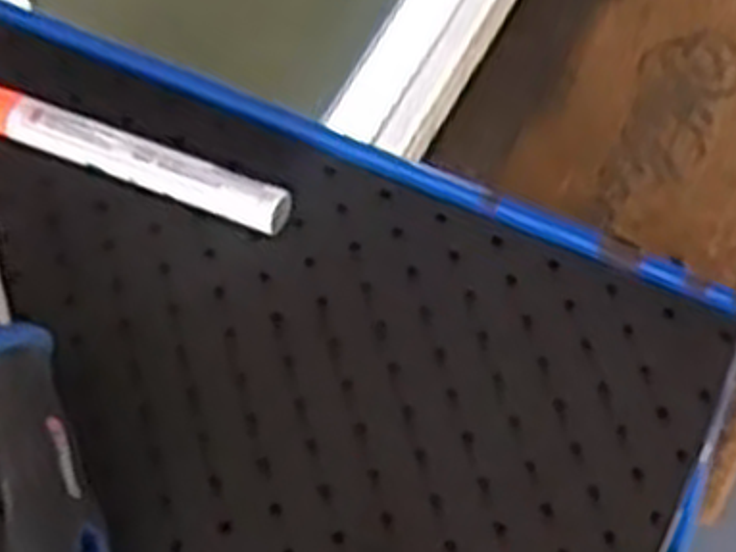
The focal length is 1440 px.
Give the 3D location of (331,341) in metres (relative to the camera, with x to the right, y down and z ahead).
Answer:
(-0.011, 0.021, 0.498)

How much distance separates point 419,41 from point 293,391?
119.7 cm

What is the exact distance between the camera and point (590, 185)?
1546 mm

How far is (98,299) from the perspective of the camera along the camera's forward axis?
0.515m

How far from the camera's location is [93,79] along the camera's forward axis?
1.794ft

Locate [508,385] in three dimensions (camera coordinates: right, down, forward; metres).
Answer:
(0.047, 0.036, 0.483)

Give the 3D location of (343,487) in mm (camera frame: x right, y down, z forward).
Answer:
(-6, 67, 475)

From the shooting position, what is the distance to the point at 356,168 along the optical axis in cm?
52.2

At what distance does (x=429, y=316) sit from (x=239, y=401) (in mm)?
67

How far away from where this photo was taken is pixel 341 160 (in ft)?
1.720

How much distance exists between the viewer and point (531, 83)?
156.8 centimetres

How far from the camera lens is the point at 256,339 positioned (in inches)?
19.76

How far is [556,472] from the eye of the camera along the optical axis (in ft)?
1.537

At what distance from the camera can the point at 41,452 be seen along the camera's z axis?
470mm

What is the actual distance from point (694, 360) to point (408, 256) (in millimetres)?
105

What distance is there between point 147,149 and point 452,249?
0.360 ft

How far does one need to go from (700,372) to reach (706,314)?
2.1 centimetres
